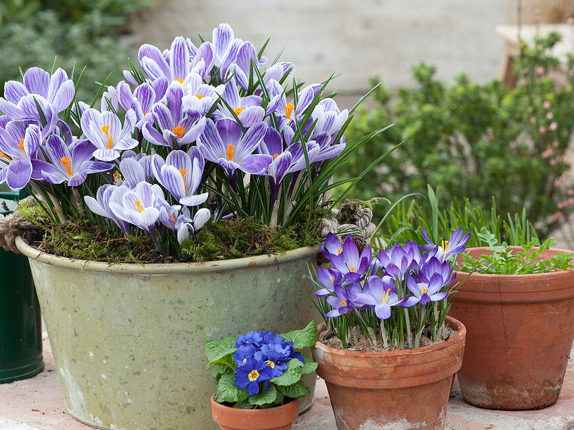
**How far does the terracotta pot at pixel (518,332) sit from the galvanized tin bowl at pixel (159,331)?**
It comes to 0.41 metres.

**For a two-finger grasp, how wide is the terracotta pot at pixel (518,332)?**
About 0.15 metres, judging by the image.

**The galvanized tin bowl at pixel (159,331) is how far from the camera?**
Close to 1.26 metres.

